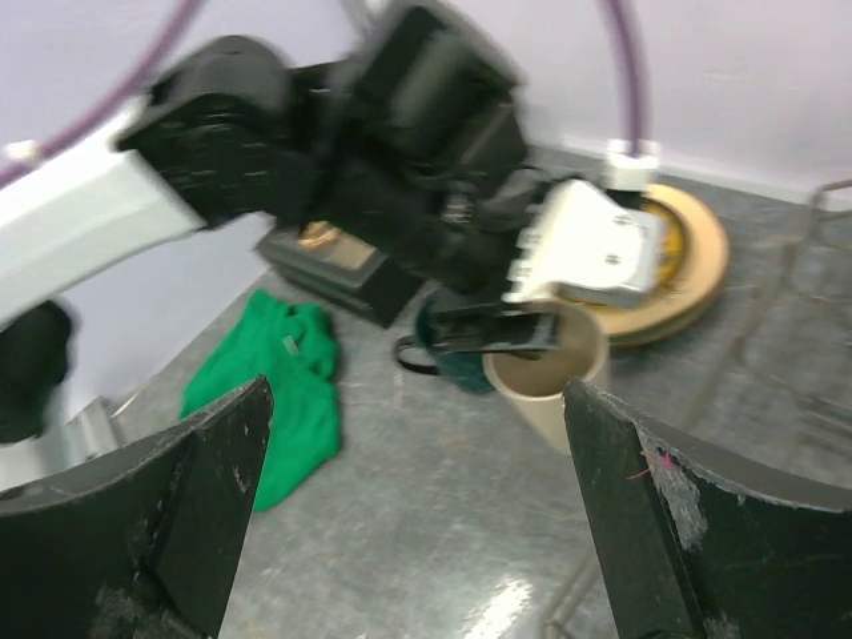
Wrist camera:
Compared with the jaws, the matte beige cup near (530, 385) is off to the right.
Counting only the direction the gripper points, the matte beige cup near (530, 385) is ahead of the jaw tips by 6.8 inches.
